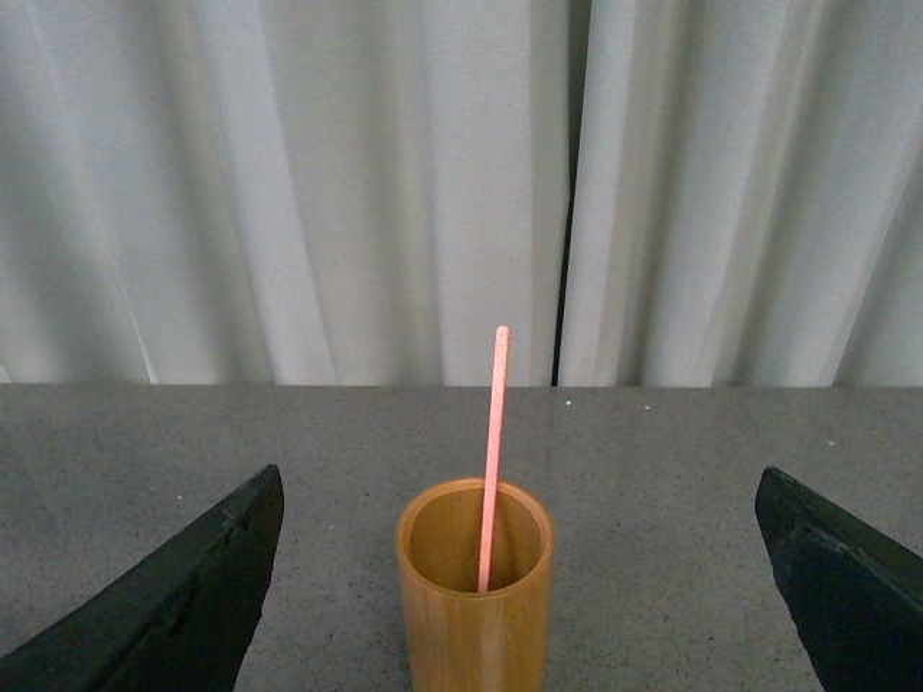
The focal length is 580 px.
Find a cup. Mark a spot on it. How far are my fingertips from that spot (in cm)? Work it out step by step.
Where the fingertips would meet: pixel (507, 482), depth ≈ 10.0 cm
Cup: pixel (472, 640), depth ≈ 26.9 cm
Ahead = object depth - fingertip depth = 26.9 - 10.0 = 16.9 cm
Right of the fingertips ≈ -0.3 cm
Down from the fingertips ≈ 11.3 cm
Straight-line distance = √(ahead² + right² + down²) = √(16.9² + (-0.3)² + 11.3²) = 20.3 cm
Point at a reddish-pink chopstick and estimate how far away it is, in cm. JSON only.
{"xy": [501, 346], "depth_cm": 30.9}
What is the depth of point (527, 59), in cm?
47.2
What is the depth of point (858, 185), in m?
0.529
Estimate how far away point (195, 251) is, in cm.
59.9
